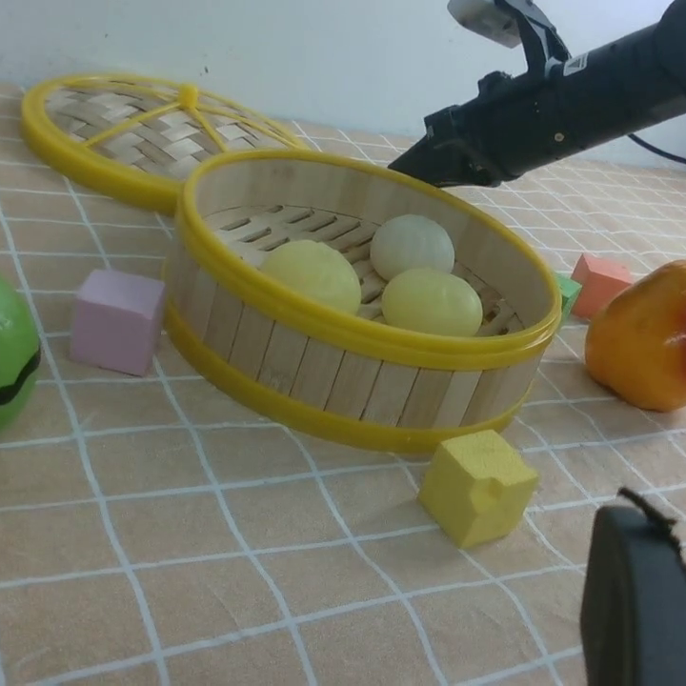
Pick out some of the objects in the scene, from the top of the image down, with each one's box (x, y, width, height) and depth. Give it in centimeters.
1. round wooden basket: [21, 74, 285, 140]; 58.9 cm
2. round wooden basket: [165, 151, 395, 302]; 40.2 cm
3. red cube: [572, 253, 62, 67]; 61.6 cm
4. purple cube: [70, 270, 95, 106]; 39.7 cm
5. green cube: [555, 272, 26, 57]; 58.2 cm
6. yellow cube: [418, 430, 120, 118]; 36.8 cm

